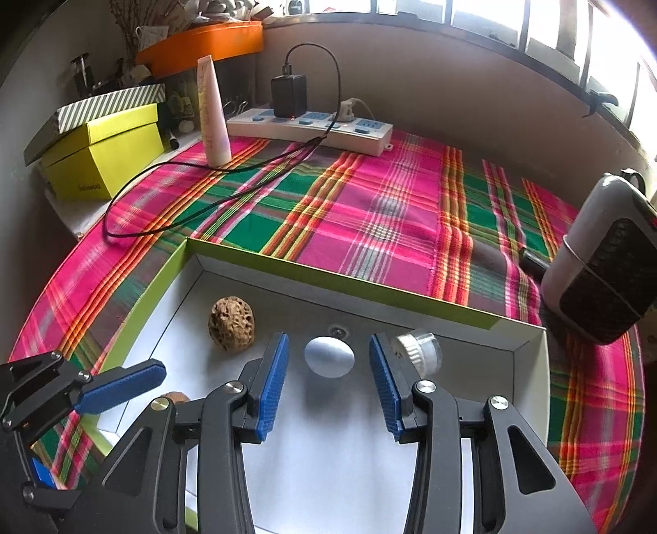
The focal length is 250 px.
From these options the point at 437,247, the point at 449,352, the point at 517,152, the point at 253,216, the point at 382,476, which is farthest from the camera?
the point at 517,152

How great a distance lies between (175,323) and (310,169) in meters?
0.210

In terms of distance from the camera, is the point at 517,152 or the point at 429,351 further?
the point at 517,152

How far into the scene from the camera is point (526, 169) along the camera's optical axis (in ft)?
1.081

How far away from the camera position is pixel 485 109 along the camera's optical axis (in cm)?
30.4

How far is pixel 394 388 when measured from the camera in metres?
0.078

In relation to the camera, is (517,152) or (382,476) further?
(517,152)

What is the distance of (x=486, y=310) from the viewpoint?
0.521 feet

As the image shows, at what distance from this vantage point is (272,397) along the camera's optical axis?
8.2 cm

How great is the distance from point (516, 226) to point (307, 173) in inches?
9.54

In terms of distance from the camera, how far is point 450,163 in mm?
297

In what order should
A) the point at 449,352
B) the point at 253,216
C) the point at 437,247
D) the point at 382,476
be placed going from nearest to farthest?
the point at 382,476, the point at 449,352, the point at 437,247, the point at 253,216

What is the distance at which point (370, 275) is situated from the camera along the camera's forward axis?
0.176 metres

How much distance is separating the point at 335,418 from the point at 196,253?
0.458 ft

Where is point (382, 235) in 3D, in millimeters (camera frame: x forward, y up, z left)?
(202, 33, -46)

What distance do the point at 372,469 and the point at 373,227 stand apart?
0.176 m

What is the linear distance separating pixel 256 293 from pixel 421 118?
0.431 m

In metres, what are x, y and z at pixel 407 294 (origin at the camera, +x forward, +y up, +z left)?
(0.127, -0.010, -0.042)

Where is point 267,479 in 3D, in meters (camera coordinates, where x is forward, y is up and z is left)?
(0.097, -0.106, 0.030)

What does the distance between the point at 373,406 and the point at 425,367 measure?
0.117ft

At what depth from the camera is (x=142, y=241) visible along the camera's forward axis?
0.659ft

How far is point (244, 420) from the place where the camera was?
2.62 inches

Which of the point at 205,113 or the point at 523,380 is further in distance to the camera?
the point at 205,113
